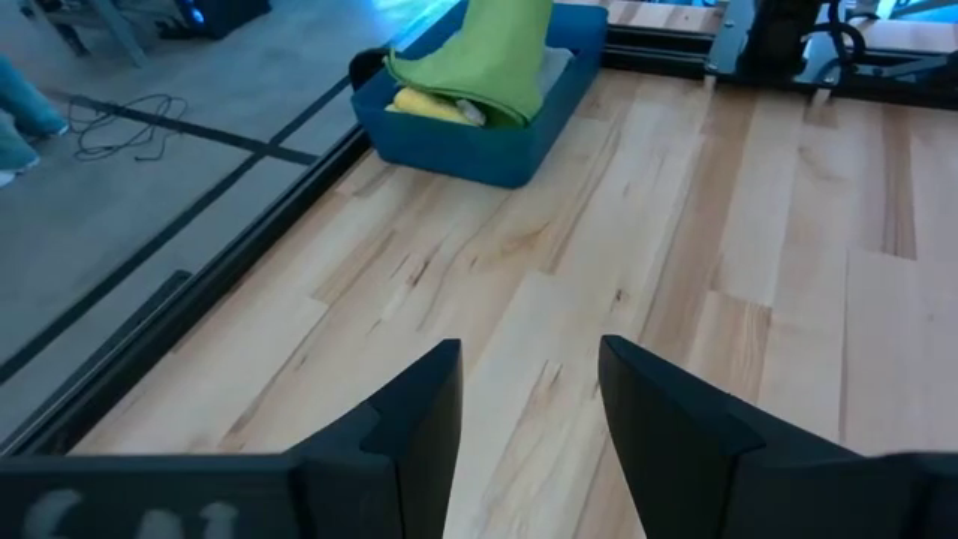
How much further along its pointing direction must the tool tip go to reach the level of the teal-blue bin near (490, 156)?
343mm.

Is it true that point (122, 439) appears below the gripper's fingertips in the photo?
Yes.

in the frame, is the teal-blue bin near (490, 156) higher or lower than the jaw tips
Higher.

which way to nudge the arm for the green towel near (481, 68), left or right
Left.

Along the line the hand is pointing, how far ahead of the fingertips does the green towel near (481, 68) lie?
340mm.

